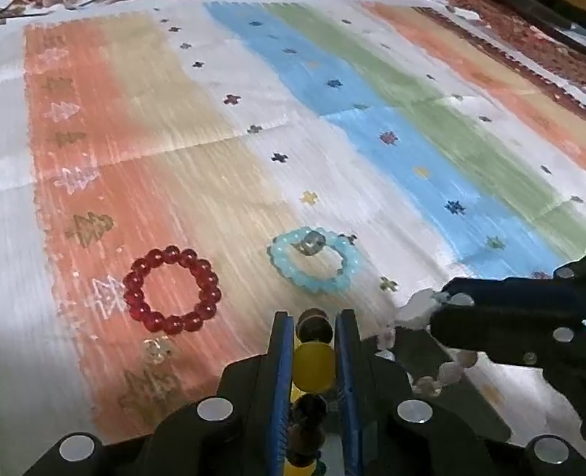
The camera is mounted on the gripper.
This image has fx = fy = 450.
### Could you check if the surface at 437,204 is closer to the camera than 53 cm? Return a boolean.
true

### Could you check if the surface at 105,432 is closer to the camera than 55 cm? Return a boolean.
true

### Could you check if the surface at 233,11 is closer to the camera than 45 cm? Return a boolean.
false

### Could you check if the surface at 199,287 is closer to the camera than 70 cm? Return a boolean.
true

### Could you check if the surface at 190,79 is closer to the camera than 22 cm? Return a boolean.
false

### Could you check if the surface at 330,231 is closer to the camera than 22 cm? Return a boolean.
false

